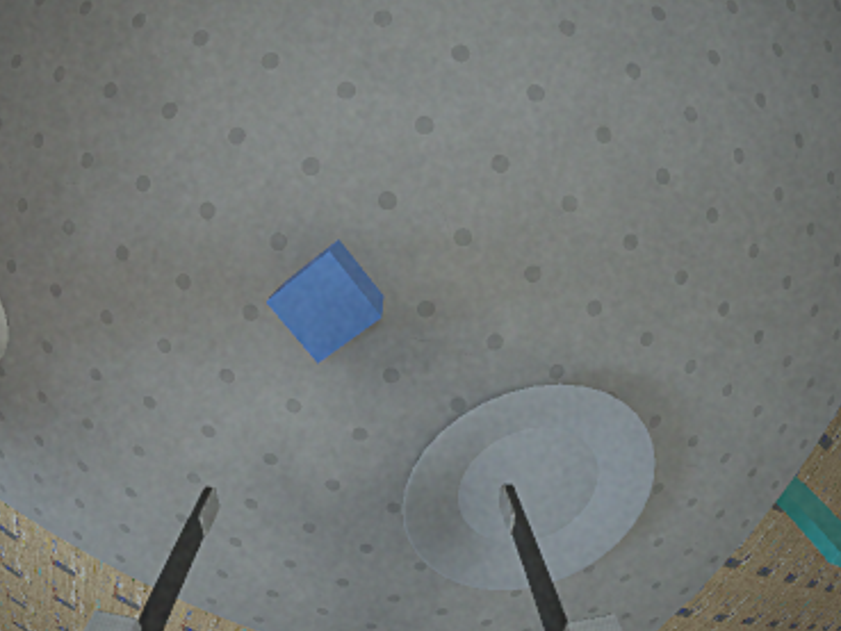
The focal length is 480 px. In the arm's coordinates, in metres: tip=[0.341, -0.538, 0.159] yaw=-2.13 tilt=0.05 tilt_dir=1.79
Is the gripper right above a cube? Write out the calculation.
Cube: pixel (327, 301)
Going straight down, the gripper lands at: (375, 333)
Offset right in the image ≈ -0.025 m
Offset up in the image ≈ 0.038 m
Image right, in the arm's axes = (cos(yaw), sin(yaw)) = (cos(-2.13), sin(-2.13)) = (-0.531, -0.848)
Image up, in the arm's axes = (-sin(yaw), cos(yaw)) = (0.848, -0.531)
Move = offset right × image right + offset up × image up = -0.025 × (-0.531, -0.848) + 0.038 × (0.848, -0.531) = (0.045, 0.001) m
Target = tip + move = (0.341, -0.538) + (0.045, 0.001) = (0.386, -0.537) m
Length of the move = √(0.045² + 0.001²) = 0.045 m
Lined up (within 0.02 m)? 0.045 ≥ 0.02, so no
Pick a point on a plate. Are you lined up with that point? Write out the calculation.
Plate: pixel (554, 472)
Going straight down, the gripper lands at: (375, 333)
Offset right in the image ≈ 0.145 m
Offset up in the image ≈ -0.122 m
Image right, in the arm's axes = (cos(yaw), sin(yaw)) = (cos(-2.13), sin(-2.13)) = (-0.531, -0.848)
Image up, in the arm's axes = (-sin(yaw), cos(yaw)) = (0.848, -0.531)
Move = offset right × image right + offset up × image up = 0.145 × (-0.531, -0.848) + (-0.122) × (0.848, -0.531) = (-0.180, -0.058) m
Target = tip + move = (0.341, -0.538) + (-0.180, -0.058) = (0.161, -0.596) m
Length of the move = √((-0.180)² + (-0.058)²) = 0.189 m
Lined up (within 0.02 m)? 0.189 ≥ 0.02, so no
